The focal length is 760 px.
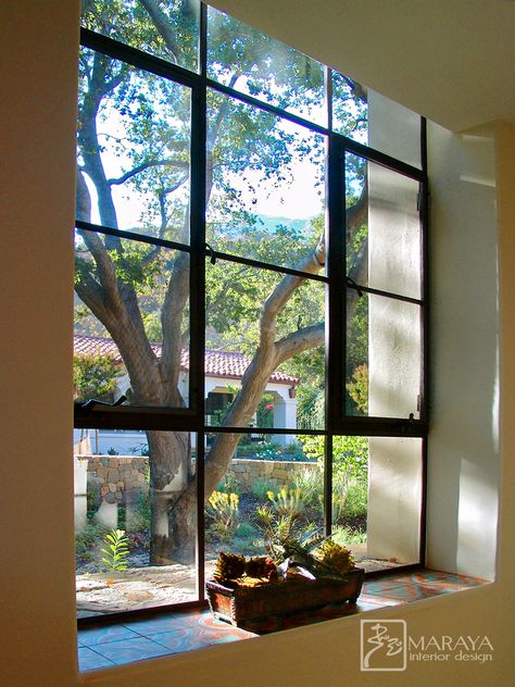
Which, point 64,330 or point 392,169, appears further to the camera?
point 392,169

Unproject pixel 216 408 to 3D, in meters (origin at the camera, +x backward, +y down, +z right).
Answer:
(-2.84, 0.24, -0.15)

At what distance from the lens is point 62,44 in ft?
6.64

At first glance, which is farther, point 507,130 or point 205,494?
point 507,130

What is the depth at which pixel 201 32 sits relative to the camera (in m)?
2.86

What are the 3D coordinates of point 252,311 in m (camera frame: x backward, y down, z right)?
(-3.02, -0.13, -0.02)

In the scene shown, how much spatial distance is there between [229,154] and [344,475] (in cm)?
152

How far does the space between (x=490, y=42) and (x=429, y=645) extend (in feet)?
7.74

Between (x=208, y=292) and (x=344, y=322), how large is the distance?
0.78m

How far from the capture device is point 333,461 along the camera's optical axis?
3336 millimetres

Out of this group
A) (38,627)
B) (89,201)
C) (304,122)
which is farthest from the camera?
(304,122)

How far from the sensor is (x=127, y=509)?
255 cm

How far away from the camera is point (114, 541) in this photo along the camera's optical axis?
2521 millimetres

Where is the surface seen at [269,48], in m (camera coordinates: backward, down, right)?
(-3.21, -1.24, 0.05)

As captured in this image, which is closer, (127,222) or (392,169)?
(127,222)

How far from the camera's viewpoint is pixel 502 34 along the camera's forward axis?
9.25 feet

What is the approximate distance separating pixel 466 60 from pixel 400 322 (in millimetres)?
1242

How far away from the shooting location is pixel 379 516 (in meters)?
3.68

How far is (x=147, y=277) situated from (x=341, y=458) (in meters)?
1.36

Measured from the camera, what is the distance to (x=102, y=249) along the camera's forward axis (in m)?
2.51

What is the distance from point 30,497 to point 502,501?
2.30m

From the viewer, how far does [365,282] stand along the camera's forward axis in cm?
355

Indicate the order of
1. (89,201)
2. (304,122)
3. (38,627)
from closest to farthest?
(38,627) → (89,201) → (304,122)
